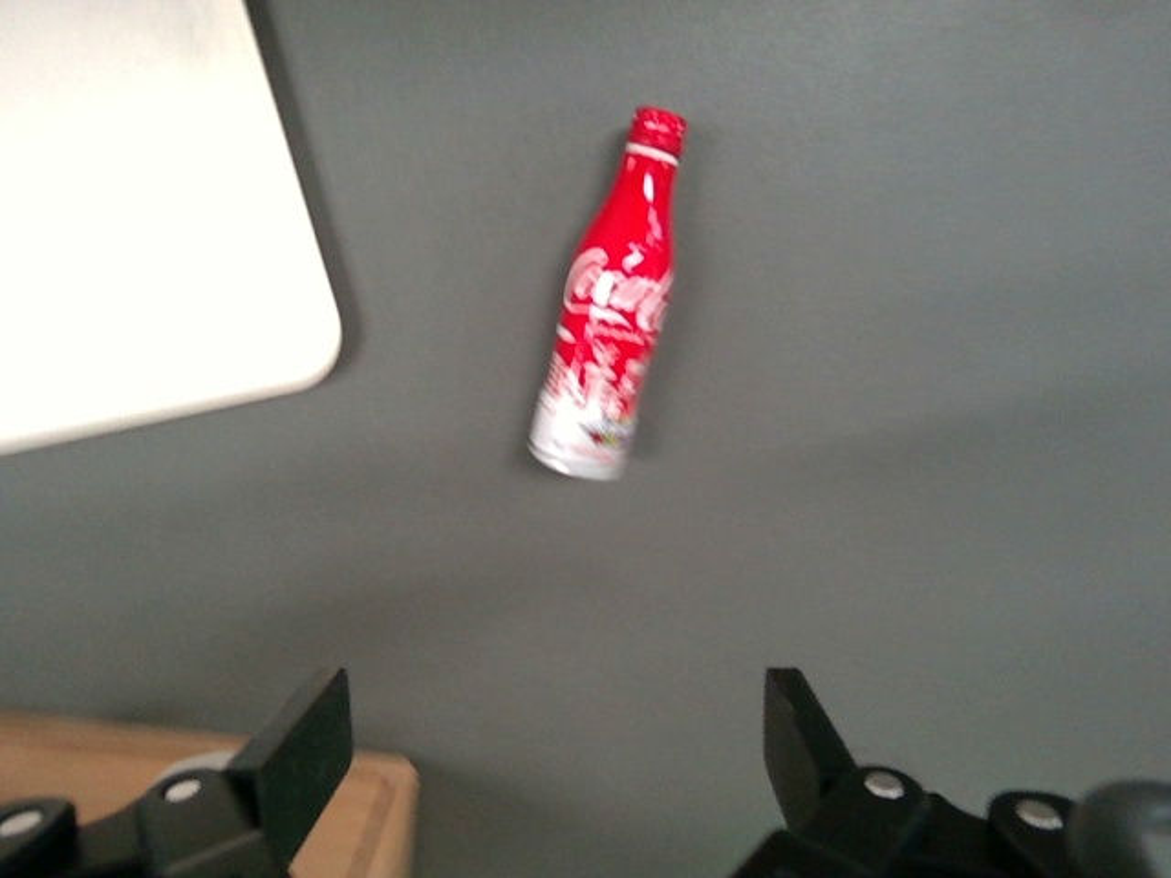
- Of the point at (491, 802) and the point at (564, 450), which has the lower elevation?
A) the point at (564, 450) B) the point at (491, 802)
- B
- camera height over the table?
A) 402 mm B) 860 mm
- A
